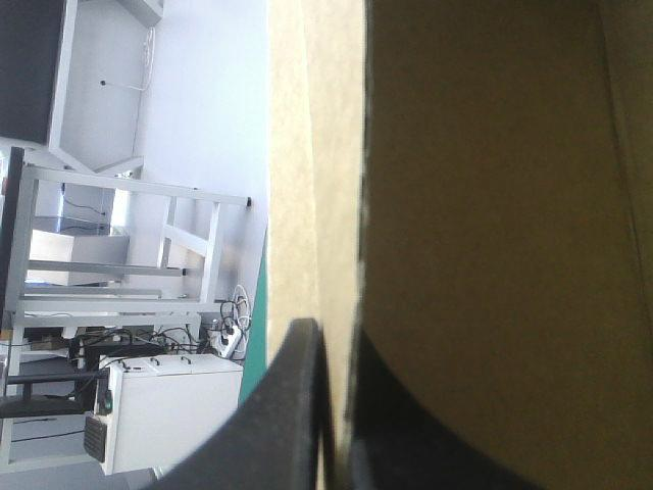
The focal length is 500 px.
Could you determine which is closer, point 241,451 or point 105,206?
point 241,451

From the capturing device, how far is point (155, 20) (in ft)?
13.29

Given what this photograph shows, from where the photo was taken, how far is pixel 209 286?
2.62 metres

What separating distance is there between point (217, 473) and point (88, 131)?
165.04 inches

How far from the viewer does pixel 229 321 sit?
2596 mm

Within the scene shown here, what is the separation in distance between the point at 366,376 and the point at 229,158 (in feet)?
9.08

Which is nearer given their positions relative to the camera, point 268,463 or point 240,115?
point 268,463

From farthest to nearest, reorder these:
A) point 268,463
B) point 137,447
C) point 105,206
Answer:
point 105,206, point 137,447, point 268,463

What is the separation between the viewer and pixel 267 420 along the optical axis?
76 mm

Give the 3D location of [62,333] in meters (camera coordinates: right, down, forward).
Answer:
(-1.334, 0.583, 2.618)

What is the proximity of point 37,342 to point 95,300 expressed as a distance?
0.37m

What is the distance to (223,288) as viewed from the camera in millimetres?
2654

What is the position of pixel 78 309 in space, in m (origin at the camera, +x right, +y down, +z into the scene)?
(-1.209, 0.445, 2.518)

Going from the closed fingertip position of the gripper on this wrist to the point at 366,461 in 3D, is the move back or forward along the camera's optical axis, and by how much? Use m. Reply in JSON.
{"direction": "back", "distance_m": 0.056}

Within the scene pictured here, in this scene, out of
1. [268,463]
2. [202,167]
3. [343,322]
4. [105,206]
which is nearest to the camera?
[268,463]

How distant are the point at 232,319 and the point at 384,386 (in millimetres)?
2568

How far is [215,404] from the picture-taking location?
2.32m

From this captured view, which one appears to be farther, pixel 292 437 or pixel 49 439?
pixel 49 439

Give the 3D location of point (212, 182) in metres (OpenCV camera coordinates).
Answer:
(-0.635, -0.219, 2.920)

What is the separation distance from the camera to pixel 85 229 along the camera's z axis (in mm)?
4093

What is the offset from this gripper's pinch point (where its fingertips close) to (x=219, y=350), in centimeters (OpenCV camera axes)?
(-53.0, 64.2, 248.7)

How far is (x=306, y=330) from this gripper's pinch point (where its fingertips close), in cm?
1.6

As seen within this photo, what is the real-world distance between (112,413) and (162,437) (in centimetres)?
24.1

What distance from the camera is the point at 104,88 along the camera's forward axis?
12.706 ft

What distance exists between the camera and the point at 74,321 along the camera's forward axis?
248.5 cm

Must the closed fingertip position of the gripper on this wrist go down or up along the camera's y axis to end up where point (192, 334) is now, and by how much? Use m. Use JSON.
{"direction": "down", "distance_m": 0.587}

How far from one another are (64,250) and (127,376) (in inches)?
75.06
